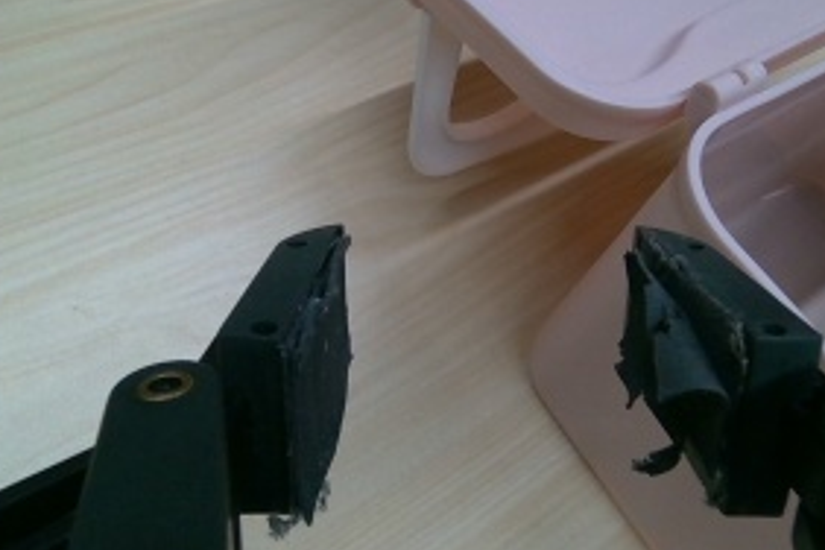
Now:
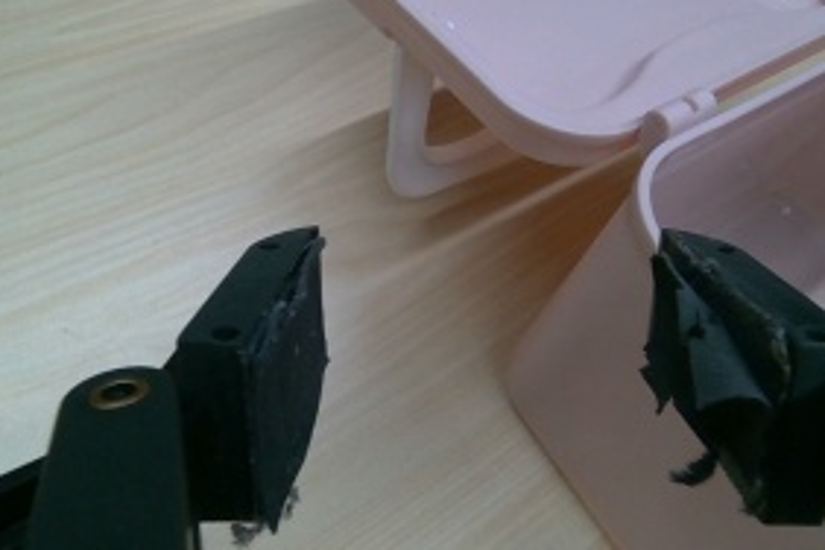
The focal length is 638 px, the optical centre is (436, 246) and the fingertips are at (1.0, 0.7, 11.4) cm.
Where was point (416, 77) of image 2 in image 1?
[443, 49]
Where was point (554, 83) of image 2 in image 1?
[588, 56]
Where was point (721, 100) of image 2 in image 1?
[770, 73]
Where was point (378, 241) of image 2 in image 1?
[398, 220]
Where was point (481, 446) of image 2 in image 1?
[502, 431]
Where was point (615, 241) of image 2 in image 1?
[660, 218]
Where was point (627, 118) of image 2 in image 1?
[670, 91]
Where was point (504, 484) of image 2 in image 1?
[527, 470]
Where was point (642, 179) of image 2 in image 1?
[691, 153]
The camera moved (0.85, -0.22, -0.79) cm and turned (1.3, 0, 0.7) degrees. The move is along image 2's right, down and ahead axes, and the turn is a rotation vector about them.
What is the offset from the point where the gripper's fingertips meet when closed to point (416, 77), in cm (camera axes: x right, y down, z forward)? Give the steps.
Same point in image 1: (443, 49)
Lens distortion: small
Corrected for the turn = (443, 49) rotated by (-1.3, 0, -0.7) degrees = (441, 65)
Parallax in x = 441 − 416 = 25 px
Pixels from centre = 441 − 436 = 5 px
Depth = (focal length × move right − pixels from centre × move ahead) / parallax = (638 × 0.85 − 5 × (-0.79)) / 25 = (542.3 − (-3.95)) / 25 = 546.25 / 25 = 21.9 cm
Right of the camera = (x − centre x) × depth / focal length = (416 − 436) × 21.9 / 638 = -0.7 cm
Down from the camera = (y − centre y) × depth / focal length = (77 − 246) × 21.9 / 638 = -5.8 cm
From the fingertips = (right, down, depth) − fingertips = (-0.7, -5.8, 21.9) − (1.0, 0.7, 11.4) = (-1.7, -6.5, 10.5) cm
Between the fingers? no
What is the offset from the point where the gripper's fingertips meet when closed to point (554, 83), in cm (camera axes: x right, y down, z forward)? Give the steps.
Same point in image 1: (588, 56)
Lens distortion: small
Corrected for the turn = (588, 56) rotated by (-1.3, 0, -0.7) degrees = (585, 70)
Parallax in x = 585 − 554 = 31 px
Pixels from centre = 585 − 436 = 149 px
Depth = (focal length × move right − pixels from centre × move ahead) / parallax = (638 × 0.85 − 149 × (-0.79)) / 31 = (542.3 − (-117.71)) / 31 = 660.01 / 31 = 21.3 cm
Right of the camera = (x − centre x) × depth / focal length = (554 − 436) × 21.3 / 638 = 3.9 cm
Down from the camera = (y − centre y) × depth / focal length = (83 − 246) × 21.3 / 638 = -5.4 cm
From the fingertips = (right, down, depth) − fingertips = (3.9, -5.4, 21.3) − (1.0, 0.7, 11.4) = (2.9, -6.1, 9.9) cm
Between the fingers? no
